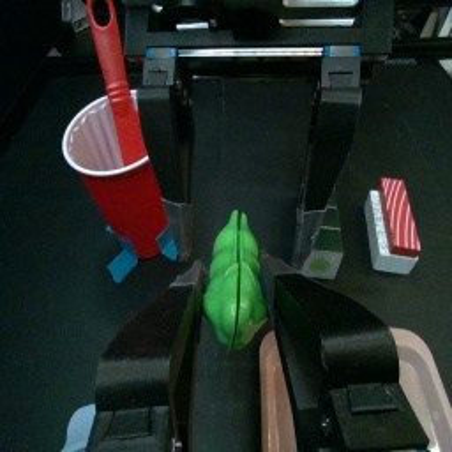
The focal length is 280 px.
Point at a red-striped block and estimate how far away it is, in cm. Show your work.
Location: (401, 226)
Endpoints: (393, 179), (406, 255)
Apparent span = √((406 - 393)² + (255 - 179)²) = 77 px
True span ≈ 9.1 cm
Depth = focal length × true span / apparent span = 280 × 9.1 / 77 = 33.1 cm
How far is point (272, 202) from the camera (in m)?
0.409
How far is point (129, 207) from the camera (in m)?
0.305
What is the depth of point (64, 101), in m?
0.581
